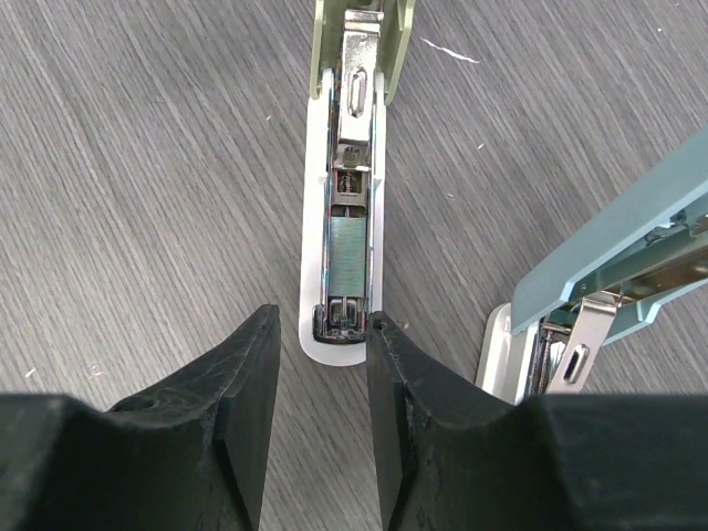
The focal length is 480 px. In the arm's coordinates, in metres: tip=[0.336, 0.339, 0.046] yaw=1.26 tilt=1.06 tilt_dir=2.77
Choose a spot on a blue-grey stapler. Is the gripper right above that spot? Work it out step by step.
Blue-grey stapler: pixel (704, 216)
Where the gripper would land: (316, 324)
Error right in the picture ~ 0.077 m
Error up in the picture ~ 0.018 m
Picture right, in the arm's axes = (cos(yaw), sin(yaw)) = (cos(1.26), sin(1.26)) = (0.306, 0.952)
Picture up, in the arm's axes = (-sin(yaw), cos(yaw)) = (-0.952, 0.306)
Move = error right * picture right + error up * picture up = 0.077 * (0.306, 0.952) + 0.018 * (-0.952, 0.306) = (0.006, 0.079) m
New position = tip + move = (0.336, 0.339) + (0.006, 0.079) = (0.342, 0.418) m
Length of the move = sqrt(0.006**2 + 0.079**2) = 0.079 m
Lined up (within 0.02 m)? 0.079 >= 0.02, so no
